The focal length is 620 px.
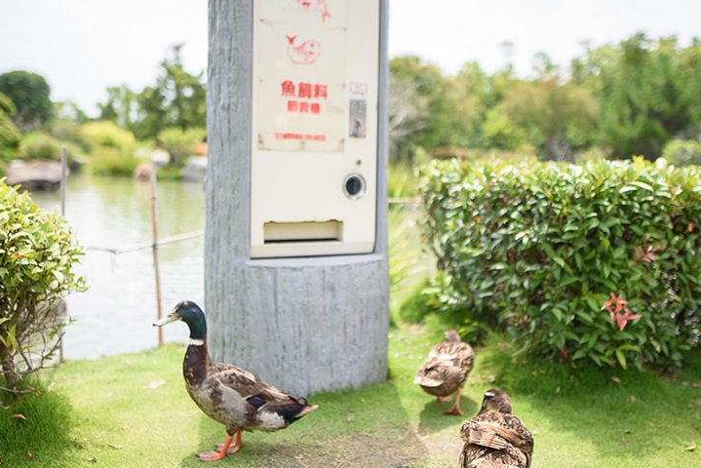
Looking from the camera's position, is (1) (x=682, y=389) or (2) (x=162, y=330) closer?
(1) (x=682, y=389)

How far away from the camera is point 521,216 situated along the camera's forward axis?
171 inches

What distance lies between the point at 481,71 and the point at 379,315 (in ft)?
133

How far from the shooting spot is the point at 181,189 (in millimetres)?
25778

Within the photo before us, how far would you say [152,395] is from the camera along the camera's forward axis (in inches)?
166

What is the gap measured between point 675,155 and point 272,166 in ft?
77.9

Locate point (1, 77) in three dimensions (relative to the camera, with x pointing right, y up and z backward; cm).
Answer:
(-2323, 1044, -4097)

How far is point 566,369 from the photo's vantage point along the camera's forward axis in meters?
4.20

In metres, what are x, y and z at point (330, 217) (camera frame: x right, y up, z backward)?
(-0.14, 0.11, -4.27)

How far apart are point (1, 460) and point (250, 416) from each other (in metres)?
1.20

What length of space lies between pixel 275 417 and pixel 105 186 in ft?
81.6

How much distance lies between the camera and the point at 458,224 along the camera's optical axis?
5.22 metres

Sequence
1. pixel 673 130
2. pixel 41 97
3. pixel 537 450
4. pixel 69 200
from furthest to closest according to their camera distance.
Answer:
1. pixel 41 97
2. pixel 673 130
3. pixel 69 200
4. pixel 537 450

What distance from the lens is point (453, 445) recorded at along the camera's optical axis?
11.5 feet

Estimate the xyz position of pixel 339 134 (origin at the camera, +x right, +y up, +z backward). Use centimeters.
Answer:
(-7, 70, -426)

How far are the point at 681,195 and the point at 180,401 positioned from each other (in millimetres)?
3640

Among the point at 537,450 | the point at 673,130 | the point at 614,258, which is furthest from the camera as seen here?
the point at 673,130

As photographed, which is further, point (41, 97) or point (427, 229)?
point (41, 97)

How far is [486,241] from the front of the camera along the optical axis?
4706mm

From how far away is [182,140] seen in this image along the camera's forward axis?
28.3m

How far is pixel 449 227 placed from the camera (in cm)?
541

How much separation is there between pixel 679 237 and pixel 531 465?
193cm

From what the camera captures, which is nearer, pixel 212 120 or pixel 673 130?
pixel 212 120
